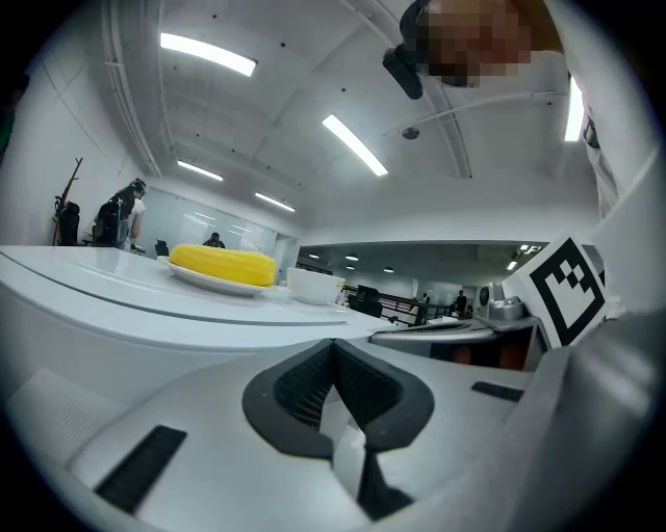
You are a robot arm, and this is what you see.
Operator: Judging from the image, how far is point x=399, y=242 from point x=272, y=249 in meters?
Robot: about 4.17 m
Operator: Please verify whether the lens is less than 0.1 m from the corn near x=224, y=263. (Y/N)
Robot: N
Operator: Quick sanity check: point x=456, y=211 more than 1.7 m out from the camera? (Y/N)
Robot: Y
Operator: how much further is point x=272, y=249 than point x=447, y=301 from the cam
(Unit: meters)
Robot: about 1.28 m
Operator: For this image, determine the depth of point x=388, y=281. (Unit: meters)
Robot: about 4.84 m
